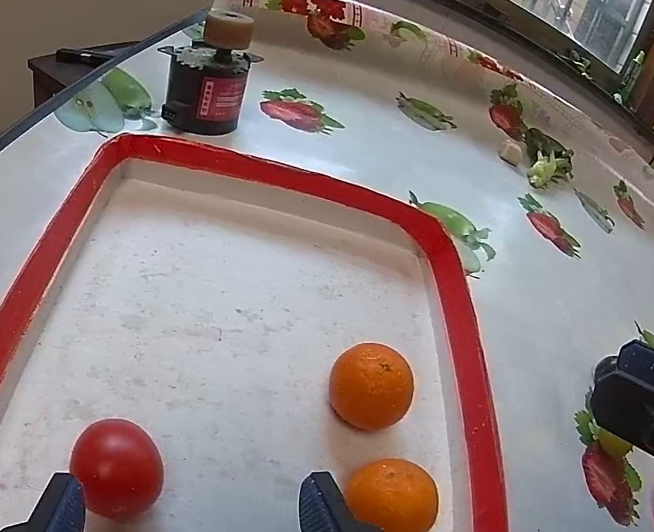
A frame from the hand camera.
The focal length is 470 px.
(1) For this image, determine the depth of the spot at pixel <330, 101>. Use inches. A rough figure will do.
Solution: Approx. 18 in
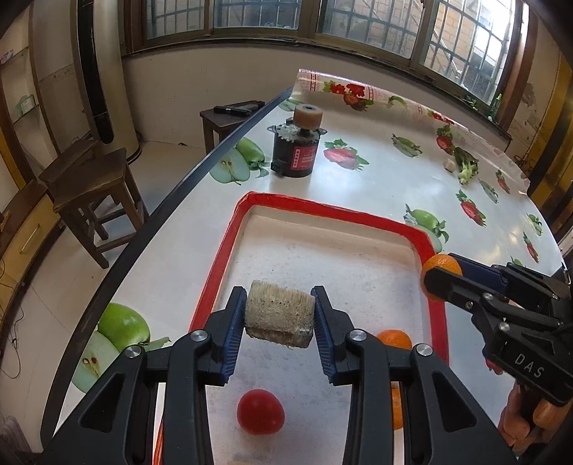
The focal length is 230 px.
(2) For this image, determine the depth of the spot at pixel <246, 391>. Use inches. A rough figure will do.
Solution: Approx. 5 in
